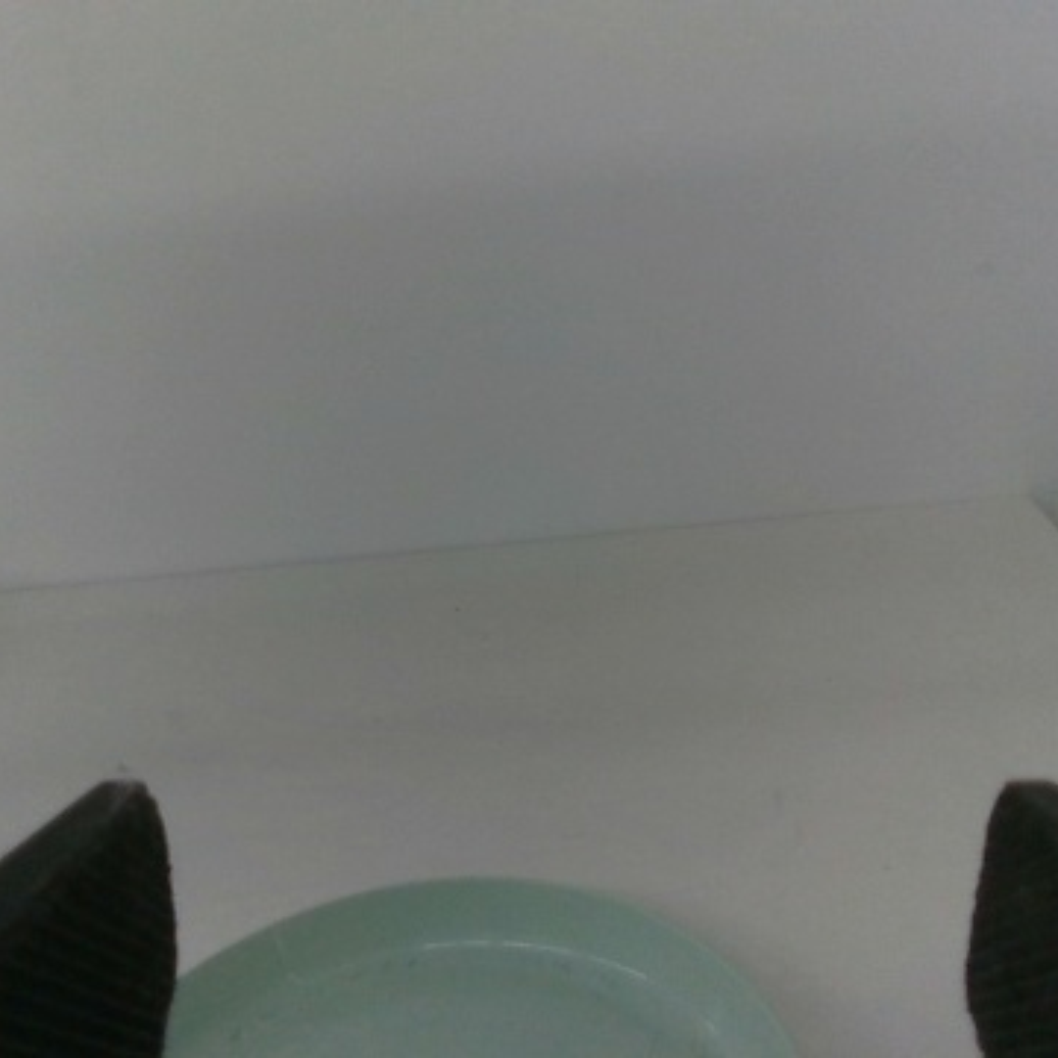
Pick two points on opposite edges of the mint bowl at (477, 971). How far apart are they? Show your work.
True span ≈ 15.0 cm
Opposite edges: (198, 968), (736, 968)
Span in the image = 736 − 198 = 538 px
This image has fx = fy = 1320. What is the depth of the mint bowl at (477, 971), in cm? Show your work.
Distance from the camera = focal length × true span ÷ span in the image = 1320 × 15.0 ÷ 538 = 36.8 cm
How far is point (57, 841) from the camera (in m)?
0.102
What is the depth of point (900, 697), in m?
0.496
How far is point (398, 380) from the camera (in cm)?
63.1
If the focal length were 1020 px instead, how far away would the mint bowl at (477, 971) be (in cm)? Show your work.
Distance from the camera = focal length × true span ÷ span in the image = 1020 × 15.0 ÷ 538 = 28.4 cm
